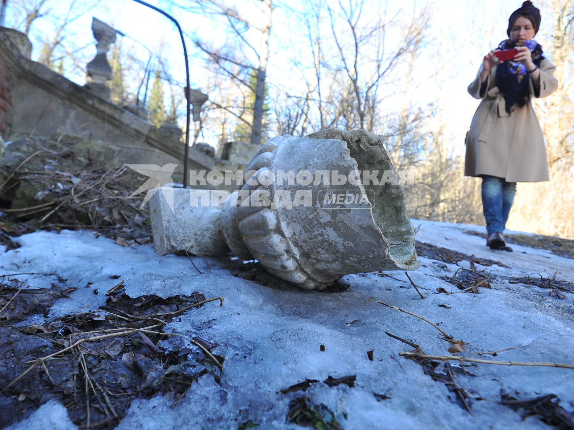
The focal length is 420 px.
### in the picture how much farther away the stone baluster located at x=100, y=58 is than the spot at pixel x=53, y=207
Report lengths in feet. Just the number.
6.0

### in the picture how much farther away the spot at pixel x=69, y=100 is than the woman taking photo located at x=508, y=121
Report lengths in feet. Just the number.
3.0

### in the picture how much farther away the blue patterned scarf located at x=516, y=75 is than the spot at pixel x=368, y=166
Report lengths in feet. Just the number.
3.2

